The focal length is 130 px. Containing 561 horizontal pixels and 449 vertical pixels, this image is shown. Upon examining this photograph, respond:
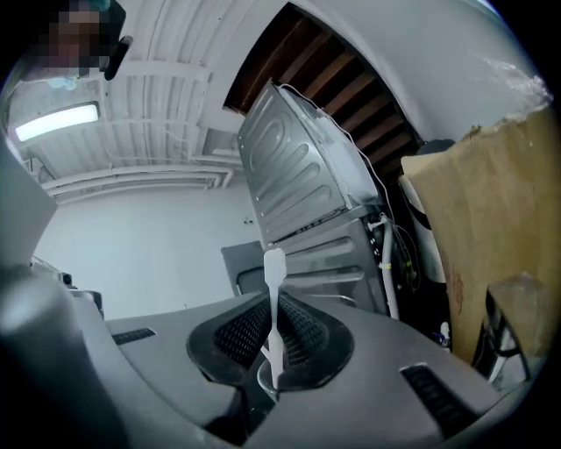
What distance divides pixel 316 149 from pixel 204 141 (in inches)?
66.29

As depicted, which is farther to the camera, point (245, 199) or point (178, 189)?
point (245, 199)

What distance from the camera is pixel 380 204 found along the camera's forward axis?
48.4 centimetres

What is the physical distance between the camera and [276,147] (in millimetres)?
560

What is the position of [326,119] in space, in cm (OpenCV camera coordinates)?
(21.8, -48.4, 50.5)

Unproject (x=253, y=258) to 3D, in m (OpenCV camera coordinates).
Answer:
(-0.384, 0.510, 1.928)

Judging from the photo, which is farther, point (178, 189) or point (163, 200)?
point (178, 189)

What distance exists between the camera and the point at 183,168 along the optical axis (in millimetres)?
1501

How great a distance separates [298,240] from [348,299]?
283mm

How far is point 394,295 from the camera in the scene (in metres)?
0.274

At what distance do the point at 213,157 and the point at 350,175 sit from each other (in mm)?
1835

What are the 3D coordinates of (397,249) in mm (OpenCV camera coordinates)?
(506, 109, 455)

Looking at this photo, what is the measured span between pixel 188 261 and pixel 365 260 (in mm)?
1956

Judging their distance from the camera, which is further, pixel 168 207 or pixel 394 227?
pixel 168 207

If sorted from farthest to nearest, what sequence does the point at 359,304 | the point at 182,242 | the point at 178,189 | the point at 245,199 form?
the point at 245,199 > the point at 178,189 > the point at 182,242 > the point at 359,304

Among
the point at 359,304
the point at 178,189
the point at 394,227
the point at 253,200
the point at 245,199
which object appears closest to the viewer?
the point at 359,304

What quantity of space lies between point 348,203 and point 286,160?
31.4 cm

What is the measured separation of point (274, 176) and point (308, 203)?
224 mm

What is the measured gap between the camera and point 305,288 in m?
0.525

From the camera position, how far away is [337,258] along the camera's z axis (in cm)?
40.2

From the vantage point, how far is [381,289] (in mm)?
296

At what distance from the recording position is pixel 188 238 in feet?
5.476

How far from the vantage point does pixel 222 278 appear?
1.701 metres
